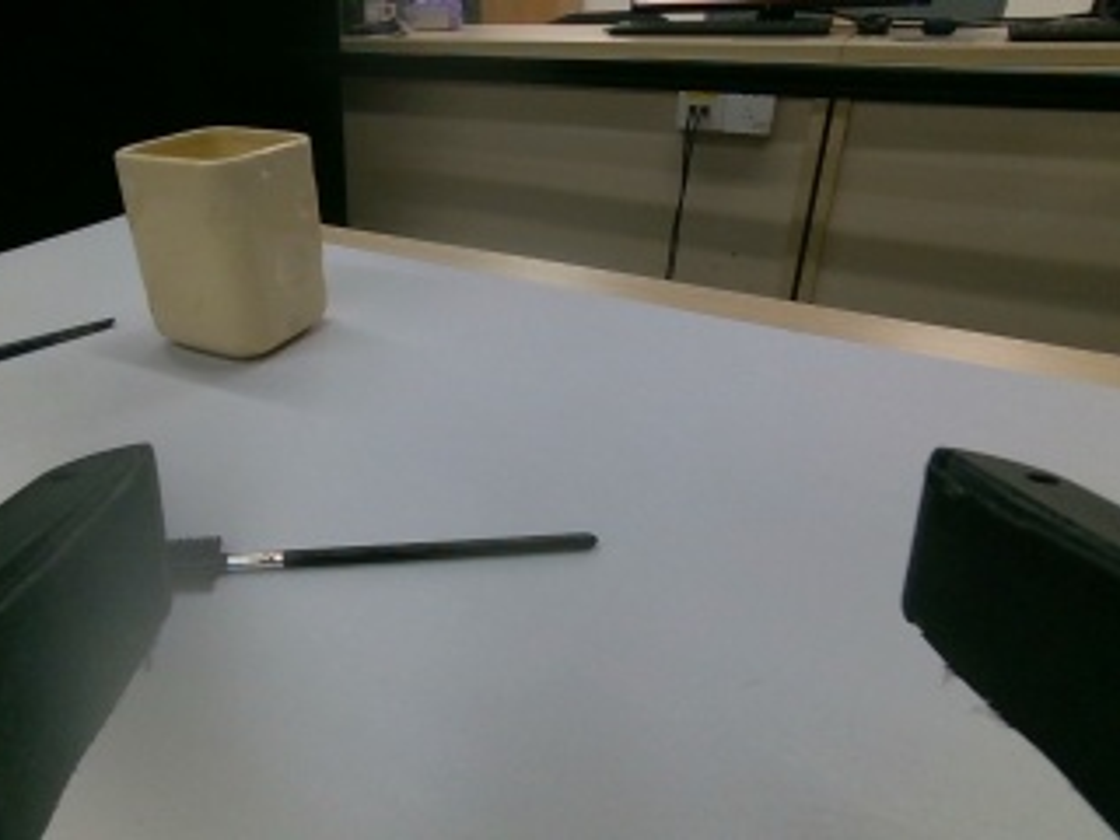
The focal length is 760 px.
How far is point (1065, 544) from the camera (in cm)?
6.3
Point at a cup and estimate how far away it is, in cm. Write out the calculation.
Position in the image: (215, 183)
Endpoints: (138, 254), (319, 229)
Size in the image = √((319 - 138)² + (254 - 229)²) = 183 px
Real size ≈ 9.7 cm
Depth = focal length × real size / size in the image = 760 × 9.7 / 183 = 40.3 cm
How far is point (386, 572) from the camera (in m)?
0.273
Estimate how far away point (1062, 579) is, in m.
0.063
